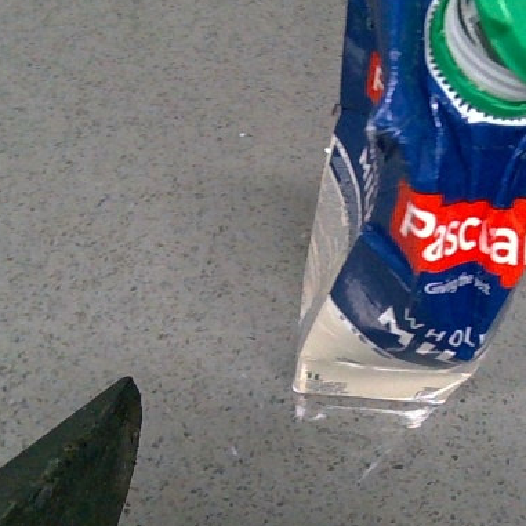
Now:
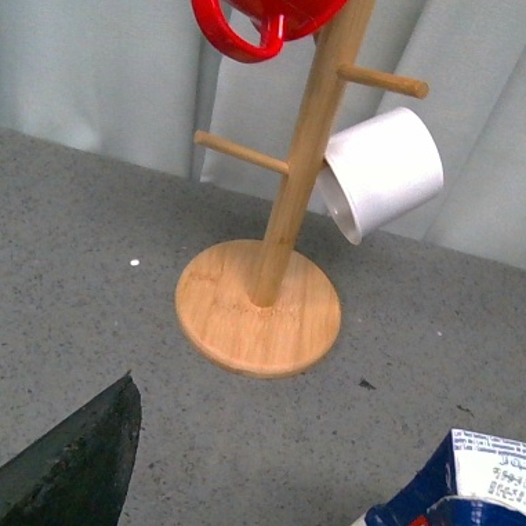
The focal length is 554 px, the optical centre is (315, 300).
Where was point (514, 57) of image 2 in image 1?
out of view
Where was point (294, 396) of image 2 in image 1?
hidden
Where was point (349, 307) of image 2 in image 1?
out of view
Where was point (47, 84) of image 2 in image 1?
out of view
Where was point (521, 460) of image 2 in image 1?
out of view
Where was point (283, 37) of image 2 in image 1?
out of view
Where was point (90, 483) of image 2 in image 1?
on the gripper
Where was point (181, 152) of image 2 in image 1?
out of view
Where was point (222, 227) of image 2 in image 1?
out of view
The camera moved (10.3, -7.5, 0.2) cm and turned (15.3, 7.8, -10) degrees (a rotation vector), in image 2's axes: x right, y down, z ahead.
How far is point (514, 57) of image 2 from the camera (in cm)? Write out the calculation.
Same point in image 1: out of view, so can't triangulate
Depth by eye ≈ 40.7 cm
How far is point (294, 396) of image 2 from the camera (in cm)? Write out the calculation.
Same point in image 1: hidden, so can't triangulate
Depth by eye ≈ 39.4 cm
